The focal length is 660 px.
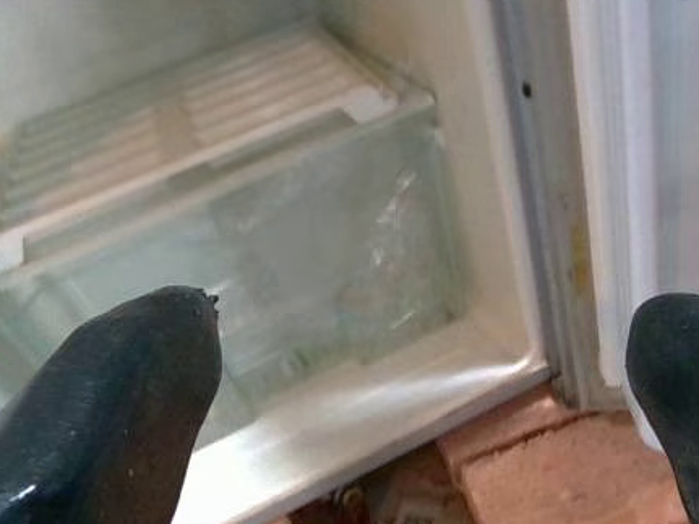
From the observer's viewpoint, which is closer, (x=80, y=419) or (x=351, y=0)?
(x=80, y=419)

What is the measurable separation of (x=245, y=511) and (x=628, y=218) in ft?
1.228

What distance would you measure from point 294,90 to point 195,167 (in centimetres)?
10.4

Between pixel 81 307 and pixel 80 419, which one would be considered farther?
pixel 81 307

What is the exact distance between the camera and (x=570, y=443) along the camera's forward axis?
53.8 centimetres

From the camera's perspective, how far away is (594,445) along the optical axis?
20.81 inches

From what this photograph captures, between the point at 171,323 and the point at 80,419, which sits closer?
the point at 80,419

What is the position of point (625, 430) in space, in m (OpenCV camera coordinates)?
(0.225, 0.138, 0.526)

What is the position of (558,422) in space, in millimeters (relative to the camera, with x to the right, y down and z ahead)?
(180, 138, 557)

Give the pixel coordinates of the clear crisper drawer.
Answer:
(237, 262)

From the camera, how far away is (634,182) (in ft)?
1.007

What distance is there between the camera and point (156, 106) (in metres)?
0.569

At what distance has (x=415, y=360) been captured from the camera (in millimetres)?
591

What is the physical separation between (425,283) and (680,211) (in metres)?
0.273

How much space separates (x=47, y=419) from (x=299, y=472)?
50.0 centimetres

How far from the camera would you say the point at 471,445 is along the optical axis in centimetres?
56.7

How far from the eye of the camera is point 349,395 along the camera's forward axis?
1.911 feet

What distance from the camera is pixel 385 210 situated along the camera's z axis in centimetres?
53.5
